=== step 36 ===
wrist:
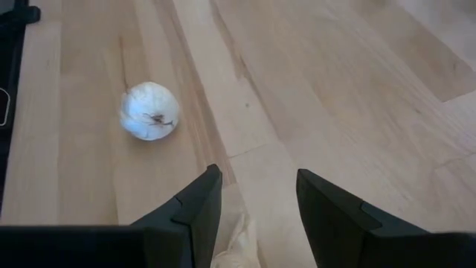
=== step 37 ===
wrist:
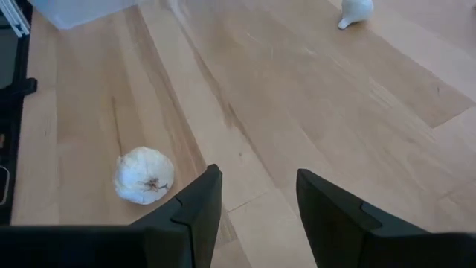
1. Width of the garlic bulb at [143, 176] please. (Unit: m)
The width across the garlic bulb at [143, 176] works out to 0.046 metres.
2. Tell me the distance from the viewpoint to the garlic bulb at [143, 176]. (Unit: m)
The estimated depth of the garlic bulb at [143, 176] from the camera is 0.181 metres.
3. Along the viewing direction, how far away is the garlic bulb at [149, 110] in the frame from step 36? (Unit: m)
From the lens, the garlic bulb at [149, 110] in the frame from step 36 is about 0.180 metres away.
